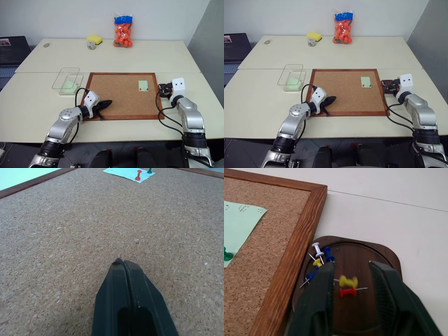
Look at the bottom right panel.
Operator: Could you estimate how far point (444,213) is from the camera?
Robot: 218 millimetres.
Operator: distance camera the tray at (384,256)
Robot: 146 millimetres.
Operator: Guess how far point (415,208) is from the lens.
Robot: 218 millimetres.
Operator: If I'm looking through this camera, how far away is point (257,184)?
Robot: 189 millimetres.
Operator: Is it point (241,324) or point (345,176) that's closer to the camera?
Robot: Point (241,324).
